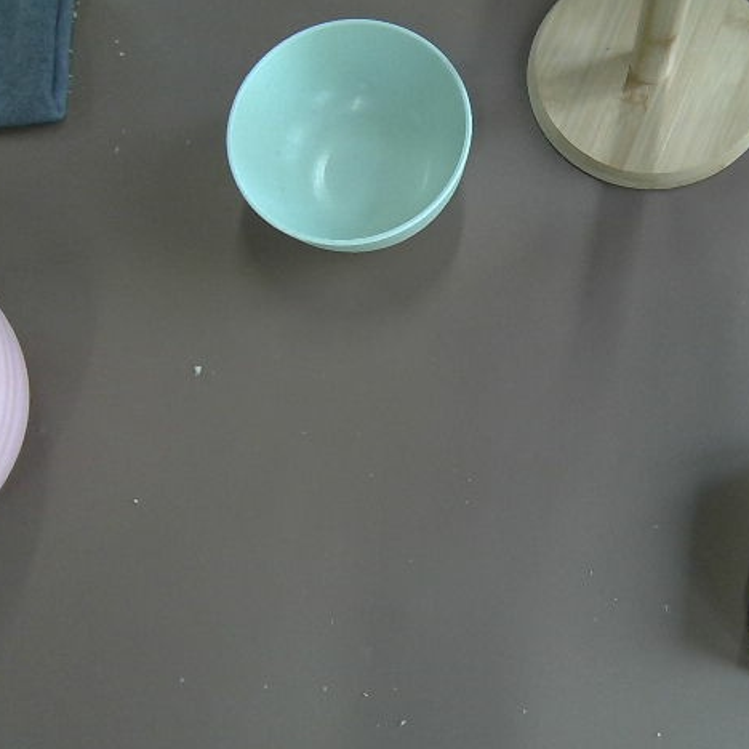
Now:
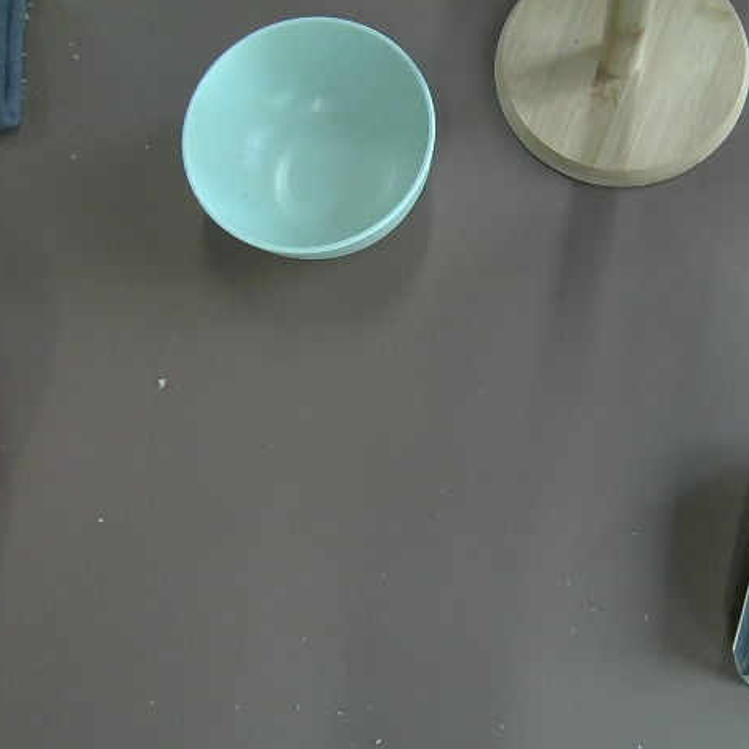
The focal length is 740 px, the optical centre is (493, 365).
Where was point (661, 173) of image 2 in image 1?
[688, 177]
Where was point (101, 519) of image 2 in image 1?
[137, 500]
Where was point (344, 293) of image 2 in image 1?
[377, 287]
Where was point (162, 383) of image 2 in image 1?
[198, 370]
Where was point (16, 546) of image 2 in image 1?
[53, 525]
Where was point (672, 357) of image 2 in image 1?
[696, 355]
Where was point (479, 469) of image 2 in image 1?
[505, 460]
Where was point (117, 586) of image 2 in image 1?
[151, 566]
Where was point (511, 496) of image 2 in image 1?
[536, 487]
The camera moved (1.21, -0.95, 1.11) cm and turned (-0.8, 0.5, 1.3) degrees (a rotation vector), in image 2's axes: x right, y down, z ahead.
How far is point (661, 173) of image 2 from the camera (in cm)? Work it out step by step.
Match in image 1: (688, 177)
Lens distortion: small
Without the rotation = (688, 177) rotated by (0.8, -0.5, -1.3) degrees = (677, 162)
Disparity in x = 677 - 661 = 16 px
Pixels from centre = 677 - 493 = 184 px
Depth = (focal length * move right - pixels from centre * move ahead) / disparity = (740 * 1.21 - 184 * 1.11) / 16 = (895.4 - 204.24) / 16 = 691.16 / 16 = 43.2 cm
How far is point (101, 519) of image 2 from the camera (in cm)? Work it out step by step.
Match in image 1: (137, 500)
Lens distortion: small
Without the rotation = (137, 500) rotated by (0.8, -0.5, -1.3) degrees = (133, 498)
Disparity in x = 133 - 101 = 32 px
Pixels from centre = 133 - 493 = -360 px
Depth = (focal length * move right - pixels from centre * move ahead) / disparity = (740 * 1.21 - (-360) * 1.11) / 32 = (895.4 - (-399.6)) / 32 = 1295 / 32 = 40.5 cm
